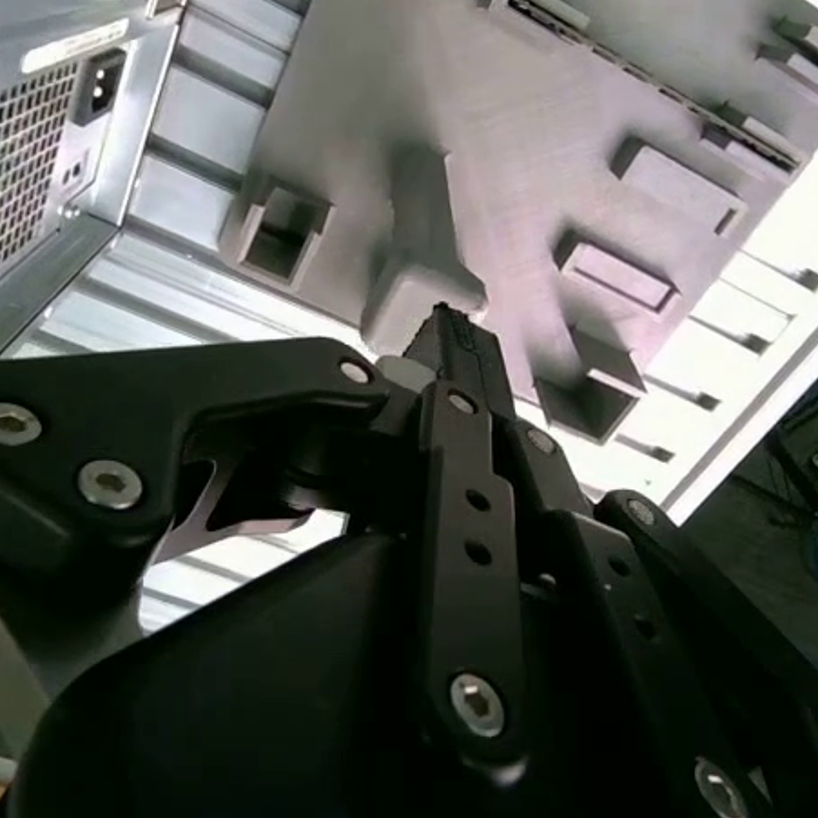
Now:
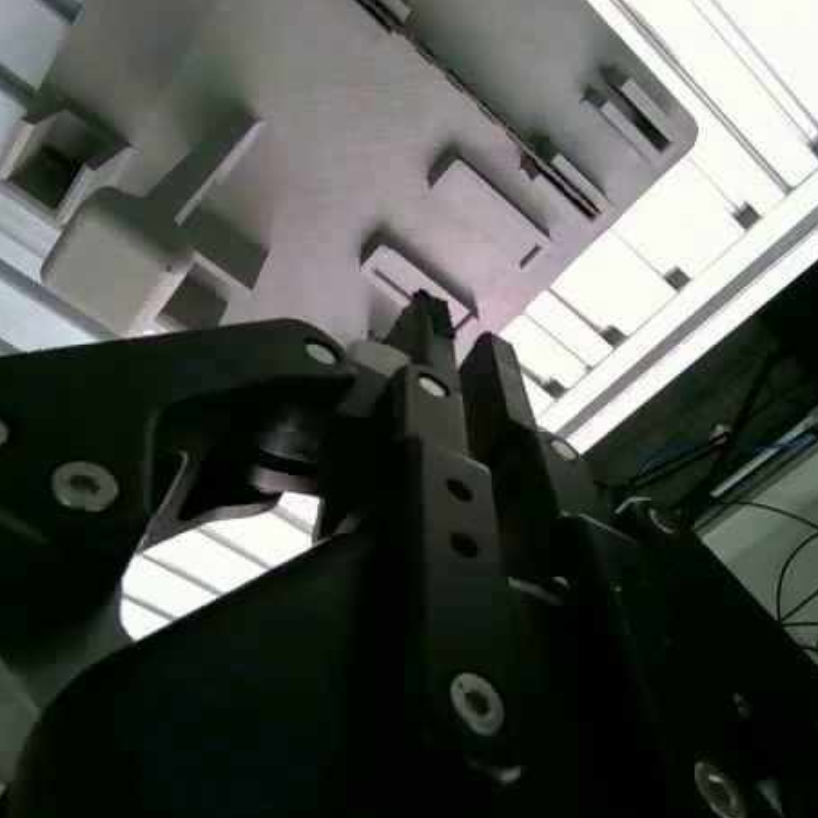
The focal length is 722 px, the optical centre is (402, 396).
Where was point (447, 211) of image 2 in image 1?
[634, 197]
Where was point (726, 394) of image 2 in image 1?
out of view
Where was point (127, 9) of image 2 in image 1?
[317, 83]
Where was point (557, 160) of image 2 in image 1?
[748, 123]
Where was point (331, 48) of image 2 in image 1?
[506, 71]
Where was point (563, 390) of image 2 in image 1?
[765, 345]
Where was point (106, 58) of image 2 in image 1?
[302, 132]
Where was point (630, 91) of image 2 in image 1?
[815, 38]
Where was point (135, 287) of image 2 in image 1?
hidden
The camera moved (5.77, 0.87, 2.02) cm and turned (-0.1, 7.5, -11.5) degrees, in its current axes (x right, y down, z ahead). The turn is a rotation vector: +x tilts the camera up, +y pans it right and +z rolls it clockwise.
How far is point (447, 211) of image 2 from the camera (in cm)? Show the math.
Match in image 1: (634, 197)
Lens distortion: small
Corrected for the turn = (634, 197) rotated by (0.1, -7.5, 11.5) degrees = (567, 242)
Disparity in x = 567 - 447 = 120 px
Pixels from centre = 567 - 402 = 165 px
Depth = (focal length × move right - pixels from centre × move ahead) / disparity = (722 × 5.77 - 165 × 2.02) / 120 = (4165.94 - 333.3) / 120 = 3832.64 / 120 = 31.9 cm
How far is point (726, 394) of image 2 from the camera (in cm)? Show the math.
Match in image 1: out of view, so can't triangulate
Depth ≈ 134.1 cm
